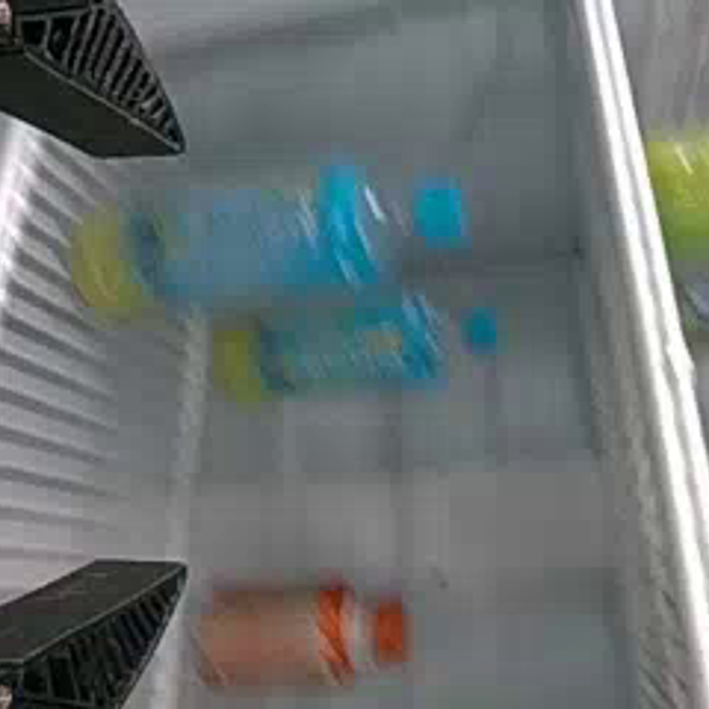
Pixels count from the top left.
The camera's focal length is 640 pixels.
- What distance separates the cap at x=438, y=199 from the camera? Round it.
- 32 cm
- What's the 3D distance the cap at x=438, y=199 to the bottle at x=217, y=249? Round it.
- 11 cm
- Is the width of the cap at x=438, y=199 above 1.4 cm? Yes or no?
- yes
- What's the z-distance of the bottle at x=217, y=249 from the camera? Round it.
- 32 cm
